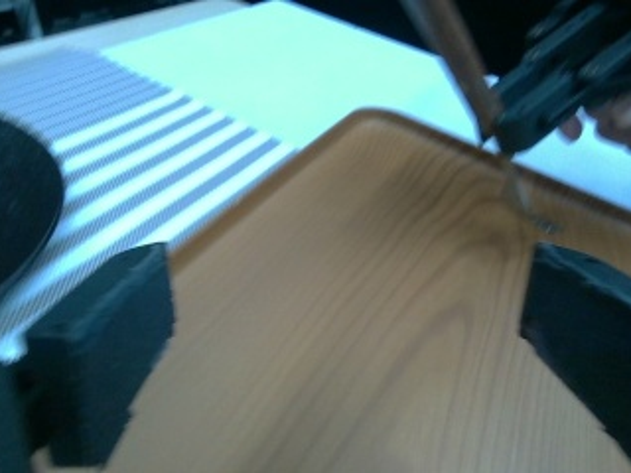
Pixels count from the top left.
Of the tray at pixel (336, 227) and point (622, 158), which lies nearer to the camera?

the tray at pixel (336, 227)

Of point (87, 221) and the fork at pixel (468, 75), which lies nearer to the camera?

the fork at pixel (468, 75)

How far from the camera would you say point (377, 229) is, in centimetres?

approximately 27.7 centimetres

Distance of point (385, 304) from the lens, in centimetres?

approximately 23.4 centimetres

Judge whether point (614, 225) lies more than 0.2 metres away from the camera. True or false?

true

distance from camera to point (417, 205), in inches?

approximately 11.9 inches

